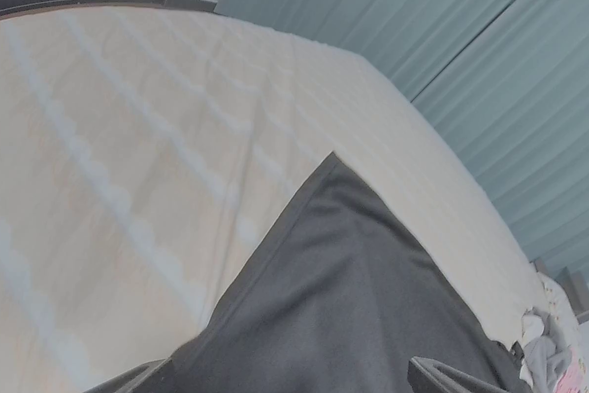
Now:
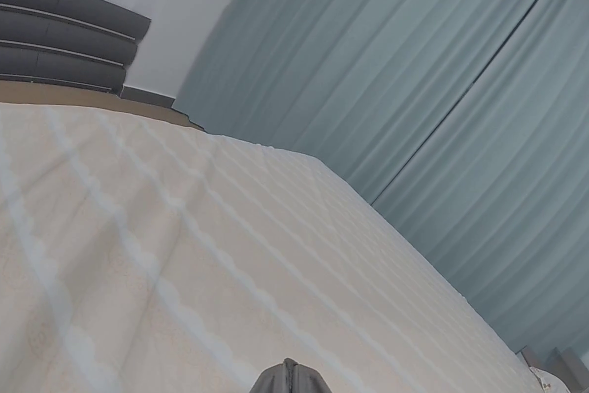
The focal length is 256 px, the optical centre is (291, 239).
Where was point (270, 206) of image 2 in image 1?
[334, 85]
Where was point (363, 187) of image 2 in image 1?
[403, 87]
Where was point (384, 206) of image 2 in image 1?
[422, 106]
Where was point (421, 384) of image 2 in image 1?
[430, 202]
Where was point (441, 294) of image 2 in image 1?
[460, 178]
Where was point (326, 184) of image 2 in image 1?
[370, 78]
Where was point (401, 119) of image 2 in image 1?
[442, 27]
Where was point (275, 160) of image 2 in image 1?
[329, 56]
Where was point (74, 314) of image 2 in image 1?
[266, 107]
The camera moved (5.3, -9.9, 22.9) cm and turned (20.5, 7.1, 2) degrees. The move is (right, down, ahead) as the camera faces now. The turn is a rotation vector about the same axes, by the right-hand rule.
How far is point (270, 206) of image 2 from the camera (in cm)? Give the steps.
Same point in image 1: (334, 85)
Lens distortion: too large to triangulate
Depth: about 42.6 cm
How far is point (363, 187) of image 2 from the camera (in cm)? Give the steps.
Same point in image 1: (403, 87)
Lens distortion: too large to triangulate
Depth: about 136.0 cm
